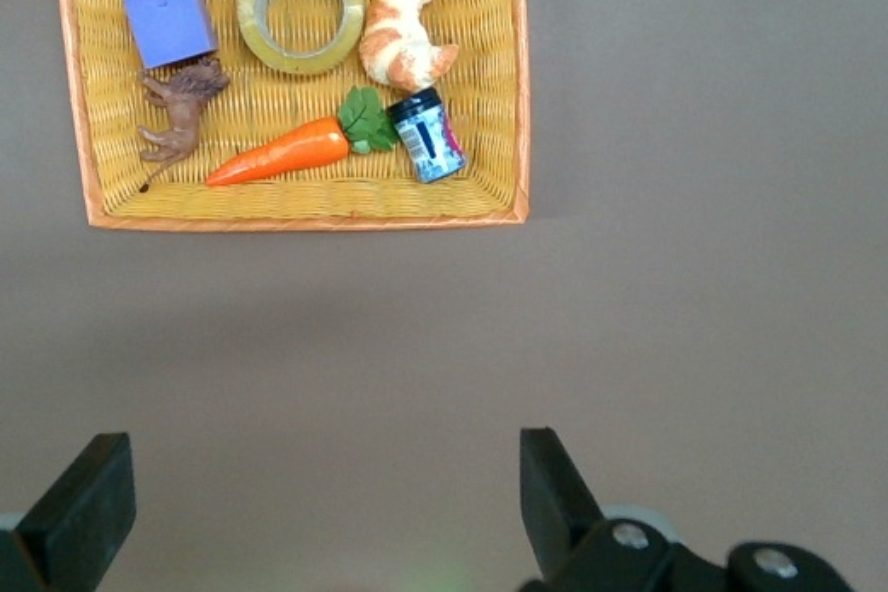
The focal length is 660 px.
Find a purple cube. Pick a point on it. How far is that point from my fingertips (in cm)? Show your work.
Where the fingertips would meet: pixel (328, 441), depth ≈ 16.4 cm
Purple cube: pixel (169, 17), depth ≈ 56.2 cm
Ahead = object depth - fingertip depth = 56.2 - 16.4 = 39.8 cm
Right of the fingertips ≈ -16.2 cm
Down from the fingertips ≈ -21.6 cm
Distance = √(ahead² + right² + down²) = √(39.8² + (-16.2)² + (-21.6)²) = 48.1 cm
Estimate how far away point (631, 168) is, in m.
0.641
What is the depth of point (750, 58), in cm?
62.9
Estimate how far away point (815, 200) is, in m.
0.645
